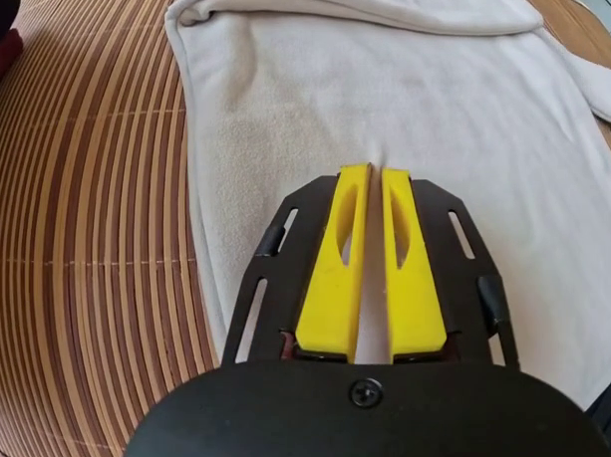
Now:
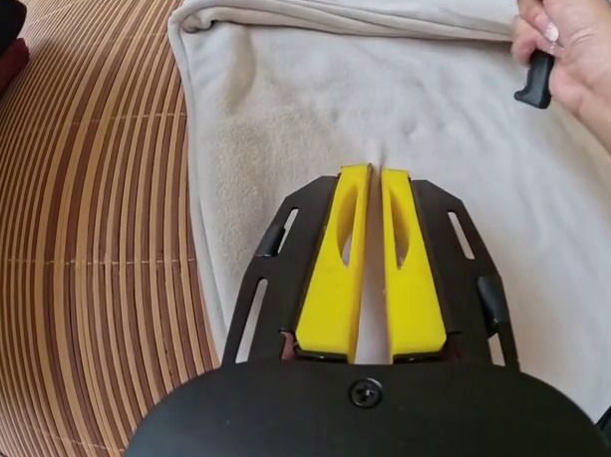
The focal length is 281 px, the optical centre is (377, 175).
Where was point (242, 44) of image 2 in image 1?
[242, 37]
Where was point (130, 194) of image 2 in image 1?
[128, 193]
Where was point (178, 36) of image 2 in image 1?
[176, 30]
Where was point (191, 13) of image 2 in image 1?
[189, 6]
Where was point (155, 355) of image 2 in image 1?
[157, 355]
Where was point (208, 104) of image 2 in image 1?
[207, 101]
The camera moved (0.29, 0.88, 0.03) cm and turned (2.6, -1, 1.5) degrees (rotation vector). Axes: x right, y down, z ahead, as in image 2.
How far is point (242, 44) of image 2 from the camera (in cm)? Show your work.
In image 1: (242, 37)
Lens distortion: too large to triangulate
Depth ~ 18.6 cm
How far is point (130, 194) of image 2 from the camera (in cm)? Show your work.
In image 1: (128, 193)
Lens distortion: too large to triangulate
Depth ~ 12.9 cm
